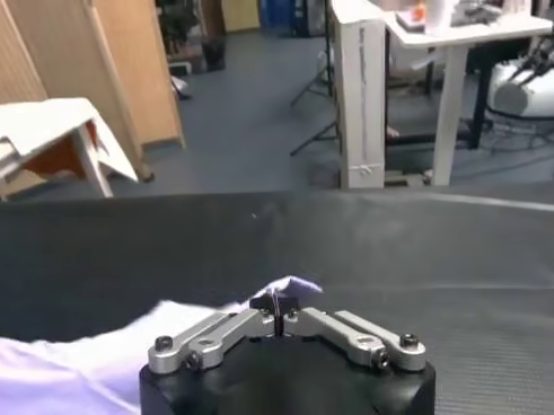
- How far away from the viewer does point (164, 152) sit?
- Approximately 269.5 cm.
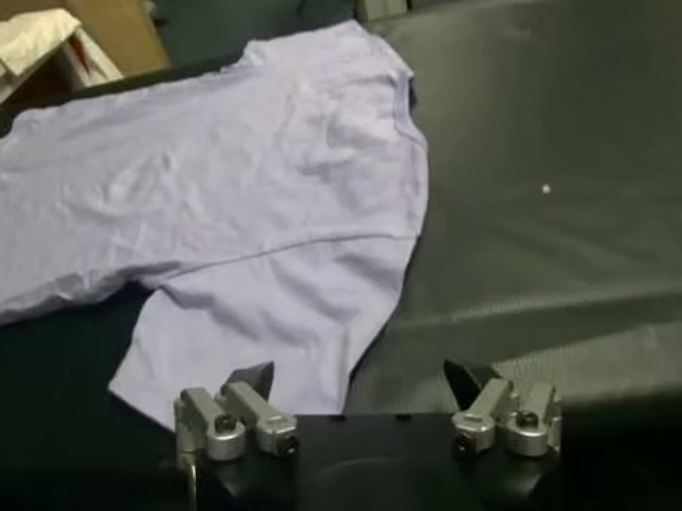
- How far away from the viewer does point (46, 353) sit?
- Approximately 33.3 cm.
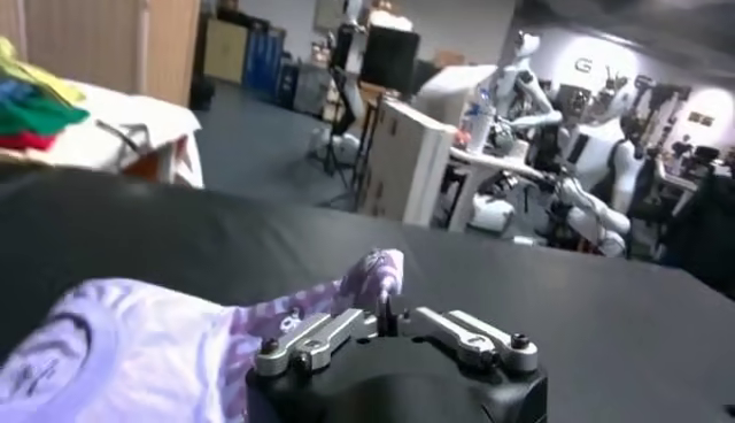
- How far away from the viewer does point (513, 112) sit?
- Approximately 297.6 cm.
